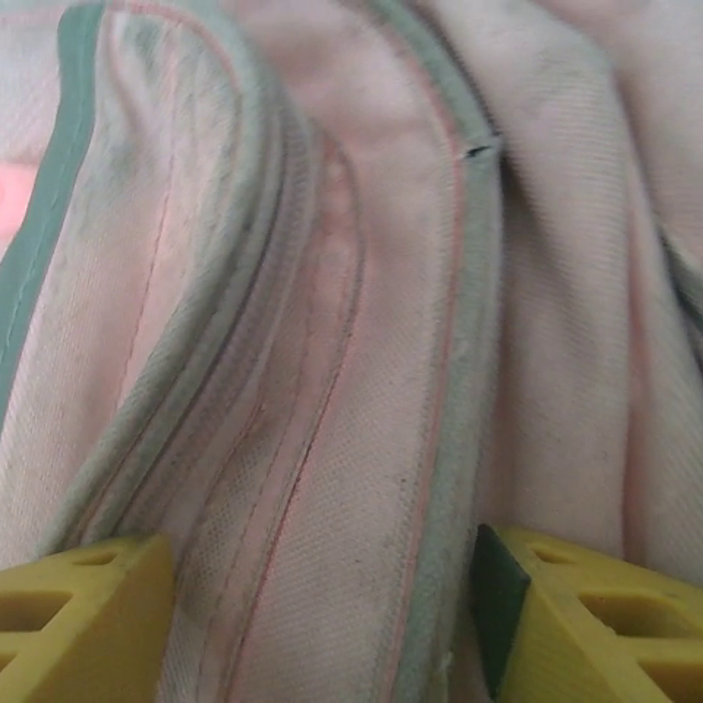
Does the direction the gripper faces take it within 30 millimeters of the bag located at <340, 441>? Yes or no?
=> yes
Would the gripper still be short of the bag located at <340, 441> after advancing 20 millimeters in the direction it points? Yes or no?
=> no
